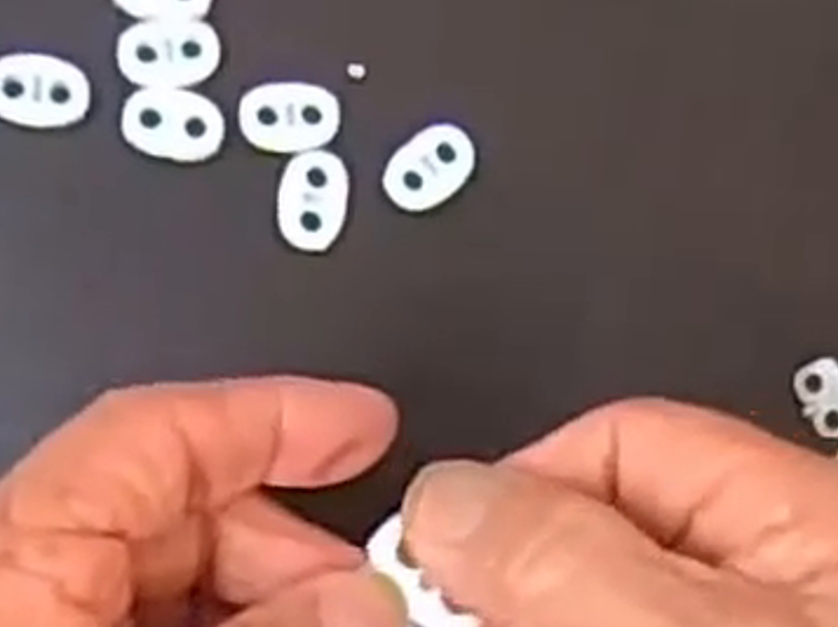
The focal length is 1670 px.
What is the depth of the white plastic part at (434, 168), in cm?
38.7
